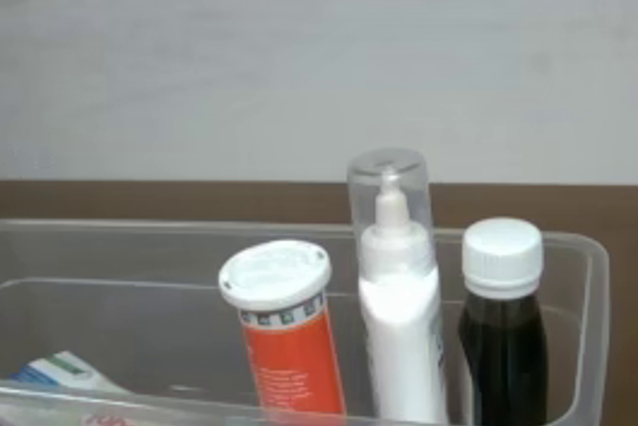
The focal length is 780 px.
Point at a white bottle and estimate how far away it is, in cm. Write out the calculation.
Position in the image: (400, 277)
Endpoints: (367, 328), (439, 323)
Size in the image = sqrt((439 - 367)^2 + (328 - 323)^2) = 72 px
True size ≈ 2.7 cm
Depth = focal length * true size / size in the image = 780 * 2.7 / 72 = 29.2 cm
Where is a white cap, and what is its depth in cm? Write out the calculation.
Position in the image: (501, 241)
Endpoints: (463, 259), (542, 259)
Size in the image = 542 - 463 = 79 px
True size ≈ 2.9 cm
Depth = focal length * true size / size in the image = 780 * 2.9 / 79 = 28.6 cm
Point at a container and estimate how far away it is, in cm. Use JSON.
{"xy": [32, 290], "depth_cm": 42.0}
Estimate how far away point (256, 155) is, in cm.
68.7
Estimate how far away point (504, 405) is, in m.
0.307
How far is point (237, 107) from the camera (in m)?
0.669
